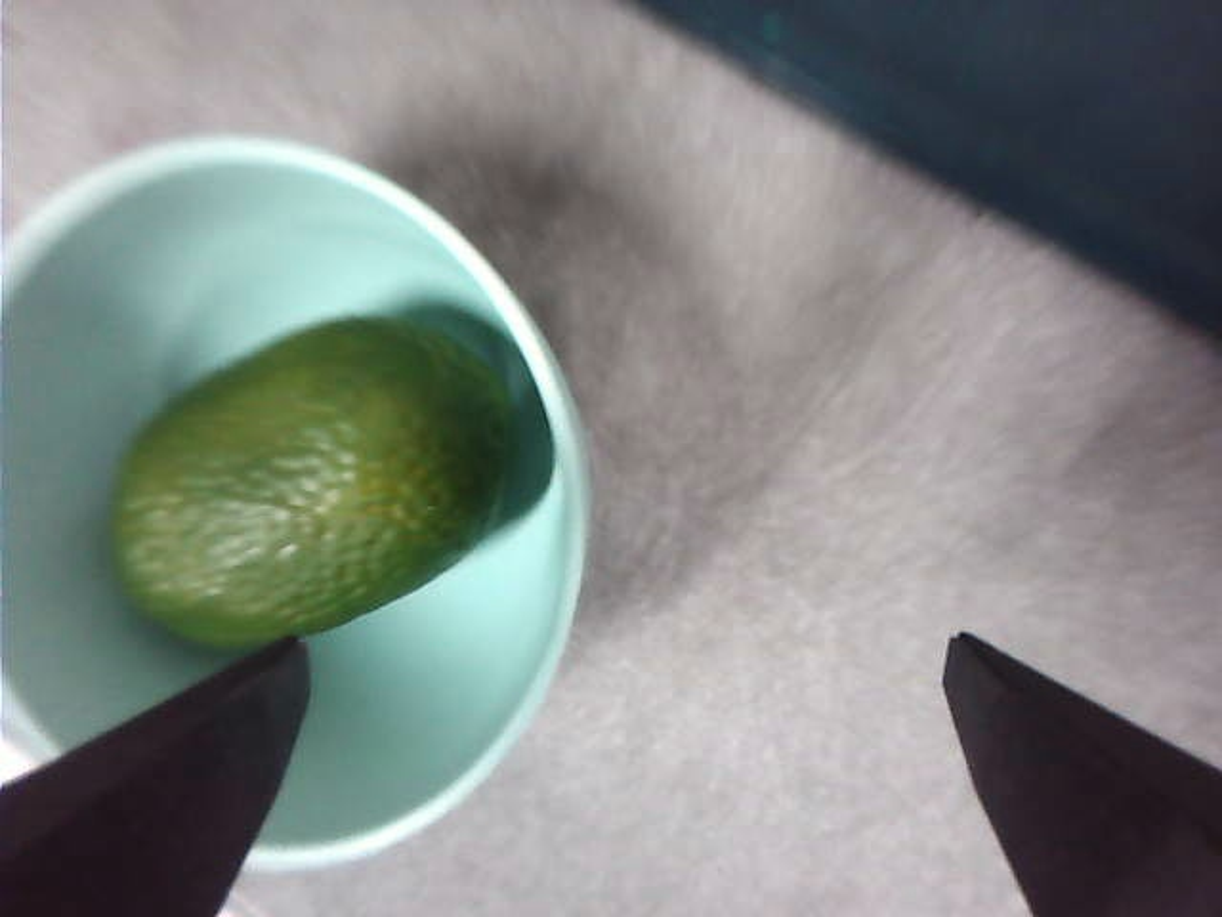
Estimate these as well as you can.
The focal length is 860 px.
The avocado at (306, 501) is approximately 50 mm in width.
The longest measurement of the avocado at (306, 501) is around 73 mm.
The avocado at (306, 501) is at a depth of 138 mm.
